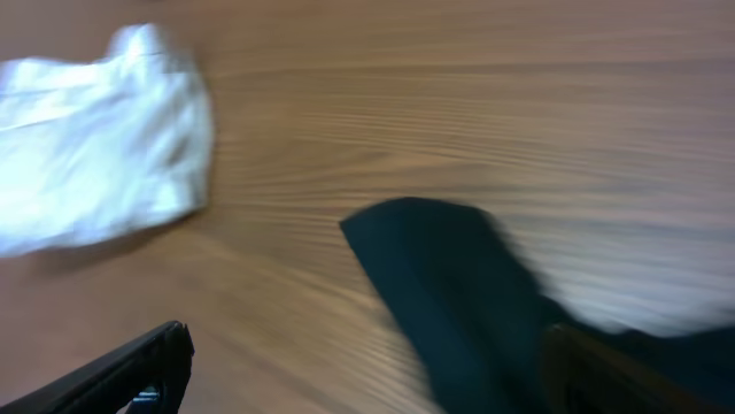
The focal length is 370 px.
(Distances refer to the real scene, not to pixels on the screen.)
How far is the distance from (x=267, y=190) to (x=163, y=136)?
0.509 ft

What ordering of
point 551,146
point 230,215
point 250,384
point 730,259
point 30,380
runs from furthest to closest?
1. point 30,380
2. point 230,215
3. point 250,384
4. point 551,146
5. point 730,259

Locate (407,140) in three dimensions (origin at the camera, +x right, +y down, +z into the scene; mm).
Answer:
(36, -54, 316)

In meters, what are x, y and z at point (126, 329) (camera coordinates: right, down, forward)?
(-0.243, 0.127, 0.377)

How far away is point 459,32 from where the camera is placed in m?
0.337

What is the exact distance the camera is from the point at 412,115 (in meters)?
0.323

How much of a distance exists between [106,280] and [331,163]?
0.306 meters

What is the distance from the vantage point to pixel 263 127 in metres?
0.407

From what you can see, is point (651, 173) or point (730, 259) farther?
point (651, 173)

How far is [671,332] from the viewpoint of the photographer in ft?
0.634

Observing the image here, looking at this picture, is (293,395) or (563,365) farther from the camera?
(293,395)

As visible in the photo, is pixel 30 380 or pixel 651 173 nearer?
pixel 651 173

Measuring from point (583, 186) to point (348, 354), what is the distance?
0.641 feet

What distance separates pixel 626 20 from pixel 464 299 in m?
0.237

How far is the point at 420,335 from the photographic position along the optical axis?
24.8 centimetres

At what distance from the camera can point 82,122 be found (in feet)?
1.341

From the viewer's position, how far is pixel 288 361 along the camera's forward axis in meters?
0.284

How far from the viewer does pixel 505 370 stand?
219mm

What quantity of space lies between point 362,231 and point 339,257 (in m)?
0.027

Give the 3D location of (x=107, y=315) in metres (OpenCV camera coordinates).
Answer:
(-0.278, 0.119, 0.399)

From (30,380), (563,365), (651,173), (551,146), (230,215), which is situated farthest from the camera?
(30,380)

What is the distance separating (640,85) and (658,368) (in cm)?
17.8

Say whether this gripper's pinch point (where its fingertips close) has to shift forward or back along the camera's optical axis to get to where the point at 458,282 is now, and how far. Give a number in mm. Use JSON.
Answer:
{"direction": "forward", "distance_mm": 157}

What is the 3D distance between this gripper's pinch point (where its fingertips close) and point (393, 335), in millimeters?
172

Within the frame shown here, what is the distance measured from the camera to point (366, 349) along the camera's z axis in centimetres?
26.1

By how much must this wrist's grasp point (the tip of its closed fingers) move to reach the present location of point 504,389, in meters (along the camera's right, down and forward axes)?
(0.082, 0.072, 0.121)

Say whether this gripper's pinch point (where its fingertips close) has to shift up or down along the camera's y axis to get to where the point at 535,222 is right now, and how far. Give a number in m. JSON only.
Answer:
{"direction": "up", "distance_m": 0.024}
